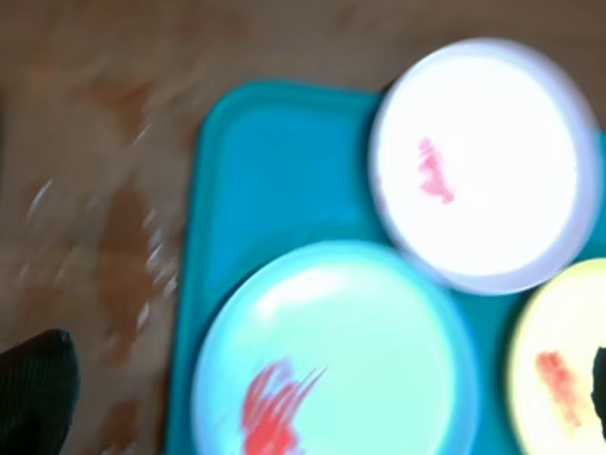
(1) Figure out the distance from the fingertips to the tray seen at (279,198).
(A) 0.531 metres (B) 0.277 metres
Solution: B
